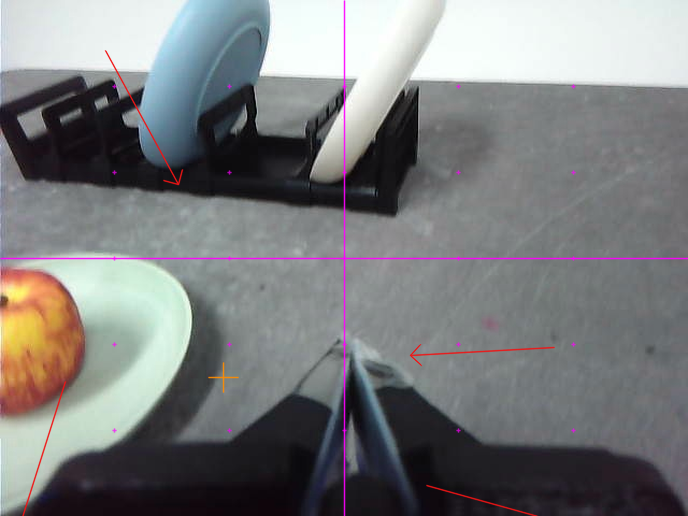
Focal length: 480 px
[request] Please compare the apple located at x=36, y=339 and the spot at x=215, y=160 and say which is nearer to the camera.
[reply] The apple located at x=36, y=339.
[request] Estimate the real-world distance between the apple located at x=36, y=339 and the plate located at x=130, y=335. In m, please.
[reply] 0.077 m.
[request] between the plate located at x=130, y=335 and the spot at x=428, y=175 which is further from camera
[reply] The spot at x=428, y=175.
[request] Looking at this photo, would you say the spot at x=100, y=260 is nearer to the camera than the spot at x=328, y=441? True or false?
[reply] False.
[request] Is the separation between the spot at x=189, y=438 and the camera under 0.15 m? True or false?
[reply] False.
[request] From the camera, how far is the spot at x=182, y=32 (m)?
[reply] 0.357 m.
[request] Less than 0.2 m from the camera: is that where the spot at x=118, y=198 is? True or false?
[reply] False.
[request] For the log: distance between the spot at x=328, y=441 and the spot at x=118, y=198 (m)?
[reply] 0.448 m.
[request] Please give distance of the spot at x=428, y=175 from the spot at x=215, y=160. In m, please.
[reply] 0.207 m.
